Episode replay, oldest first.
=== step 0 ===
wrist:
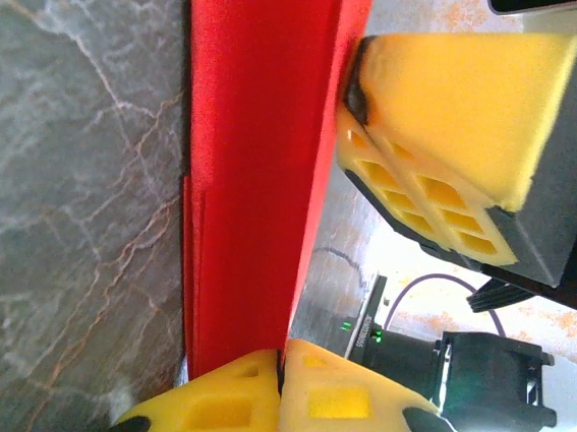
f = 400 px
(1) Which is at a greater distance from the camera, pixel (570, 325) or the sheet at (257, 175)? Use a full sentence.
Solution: Of pixel (570, 325) and the sheet at (257, 175), the more remote from the camera is pixel (570, 325).
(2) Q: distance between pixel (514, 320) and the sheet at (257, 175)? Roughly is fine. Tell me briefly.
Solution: Straight-line distance, pixel (514, 320) to the sheet at (257, 175): 65 centimeters.
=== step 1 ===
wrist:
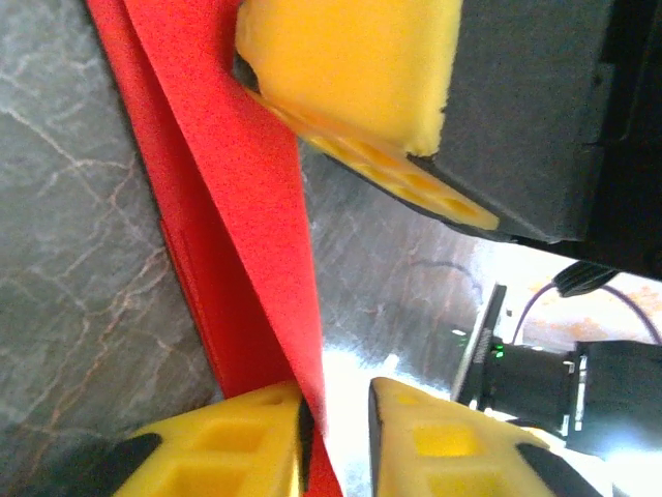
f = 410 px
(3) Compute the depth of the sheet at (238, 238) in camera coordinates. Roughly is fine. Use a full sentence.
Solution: The camera sees the sheet at (238, 238) at a depth of 8 centimeters.
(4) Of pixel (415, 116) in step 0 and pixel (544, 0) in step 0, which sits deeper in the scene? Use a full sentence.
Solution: Between pixel (544, 0) in step 0 and pixel (415, 116) in step 0, the one that lies farther from the camera is pixel (544, 0) in step 0.
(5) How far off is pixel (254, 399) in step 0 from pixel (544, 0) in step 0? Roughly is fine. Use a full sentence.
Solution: Measured point to point, pixel (544, 0) in step 0 and pixel (254, 399) in step 0 are 15 centimeters apart.
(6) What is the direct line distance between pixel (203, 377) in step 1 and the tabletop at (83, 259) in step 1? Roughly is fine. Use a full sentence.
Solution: Going straight from pixel (203, 377) in step 1 to the tabletop at (83, 259) in step 1 covers 4 centimeters.
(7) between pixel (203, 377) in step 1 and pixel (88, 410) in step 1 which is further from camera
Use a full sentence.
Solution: Between pixel (203, 377) in step 1 and pixel (88, 410) in step 1, the more distant from the lens is pixel (203, 377) in step 1.
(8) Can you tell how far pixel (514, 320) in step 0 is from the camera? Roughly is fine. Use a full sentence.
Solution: The range from the camera to pixel (514, 320) in step 0 is 60 centimeters.
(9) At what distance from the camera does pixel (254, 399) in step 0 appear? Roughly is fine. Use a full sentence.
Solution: The camera is separated from pixel (254, 399) in step 0 by 7 centimeters.
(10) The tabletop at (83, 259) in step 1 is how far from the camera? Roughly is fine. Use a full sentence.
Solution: In camera coordinates, the tabletop at (83, 259) in step 1 has a depth of 6 centimeters.
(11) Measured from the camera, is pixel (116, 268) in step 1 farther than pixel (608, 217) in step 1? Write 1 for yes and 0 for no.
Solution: 0
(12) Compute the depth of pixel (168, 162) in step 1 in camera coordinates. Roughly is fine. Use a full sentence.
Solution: The distance from the camera to pixel (168, 162) in step 1 is 7 centimeters.
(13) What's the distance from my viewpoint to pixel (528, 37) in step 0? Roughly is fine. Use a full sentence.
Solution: Seen from the camera, pixel (528, 37) in step 0 lies at a depth of 7 centimeters.
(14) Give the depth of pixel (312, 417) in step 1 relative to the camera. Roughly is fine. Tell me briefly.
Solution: The depth at pixel (312, 417) in step 1 is 8 centimeters.
